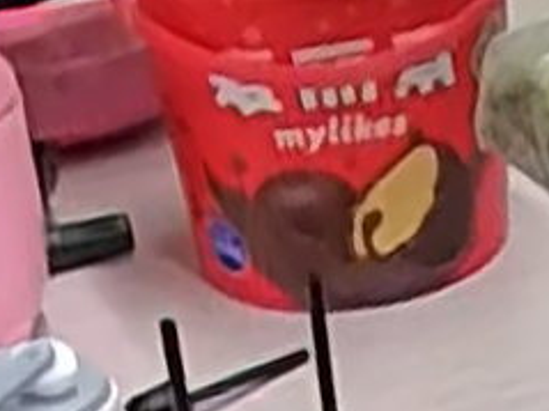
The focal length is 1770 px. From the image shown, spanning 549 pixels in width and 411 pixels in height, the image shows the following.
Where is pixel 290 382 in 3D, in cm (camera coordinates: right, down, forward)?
(0.5, 5.2, 52.9)

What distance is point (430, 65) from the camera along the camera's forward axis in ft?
1.745

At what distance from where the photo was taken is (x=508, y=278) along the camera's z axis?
57.1 centimetres

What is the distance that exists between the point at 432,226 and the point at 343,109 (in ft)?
0.167

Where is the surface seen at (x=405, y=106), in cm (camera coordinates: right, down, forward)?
(4.0, -3.0, 53.5)

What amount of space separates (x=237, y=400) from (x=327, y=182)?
0.075 meters

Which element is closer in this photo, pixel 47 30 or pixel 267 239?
pixel 267 239

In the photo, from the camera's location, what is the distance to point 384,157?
21.41 inches

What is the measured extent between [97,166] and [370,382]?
0.224 metres

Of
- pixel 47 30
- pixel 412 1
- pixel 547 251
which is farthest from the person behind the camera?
pixel 47 30

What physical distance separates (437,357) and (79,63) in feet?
0.699

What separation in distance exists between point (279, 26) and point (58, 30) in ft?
0.561

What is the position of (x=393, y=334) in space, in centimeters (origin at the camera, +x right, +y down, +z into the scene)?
(3.8, 4.1, 56.2)

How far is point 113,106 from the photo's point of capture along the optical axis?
2.265 feet

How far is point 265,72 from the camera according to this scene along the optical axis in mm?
530

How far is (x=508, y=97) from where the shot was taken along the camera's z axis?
354mm

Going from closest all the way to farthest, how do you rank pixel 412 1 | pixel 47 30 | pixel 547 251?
1. pixel 412 1
2. pixel 547 251
3. pixel 47 30

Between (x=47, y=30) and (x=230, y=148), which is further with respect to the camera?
(x=47, y=30)

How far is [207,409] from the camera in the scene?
52.1 centimetres

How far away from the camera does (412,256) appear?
22.20 inches

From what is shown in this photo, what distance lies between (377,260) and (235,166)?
0.181 feet

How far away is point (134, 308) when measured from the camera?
2.028ft

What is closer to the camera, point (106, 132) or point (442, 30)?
point (442, 30)
